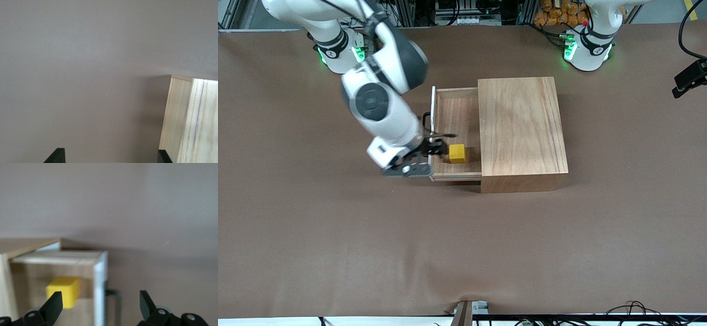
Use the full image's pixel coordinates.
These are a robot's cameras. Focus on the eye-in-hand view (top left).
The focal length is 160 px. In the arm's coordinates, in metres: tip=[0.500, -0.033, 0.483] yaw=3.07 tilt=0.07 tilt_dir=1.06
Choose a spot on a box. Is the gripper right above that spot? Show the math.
Box: pixel (214, 129)
Where the gripper would land: (122, 95)
Offset right in the image ≈ 0.265 m
Offset up in the image ≈ -0.072 m
Image right, in the arm's axes = (cos(yaw), sin(yaw)) = (cos(3.07), sin(3.07)) = (-0.997, 0.072)
Image up, in the arm's axes = (-sin(yaw), cos(yaw)) = (-0.072, -0.997)
Move = offset right × image right + offset up × image up = 0.265 × (-0.997, 0.072) + (-0.072) × (-0.072, -0.997) = (-0.259, 0.091) m
Target = tip + move = (0.500, -0.033) + (-0.259, 0.091) = (0.241, 0.058) m
Distance to move = √((-0.259)² + 0.091²) = 0.275 m
Lined up (within 0.02 m)? 0.275 ≥ 0.02, so no
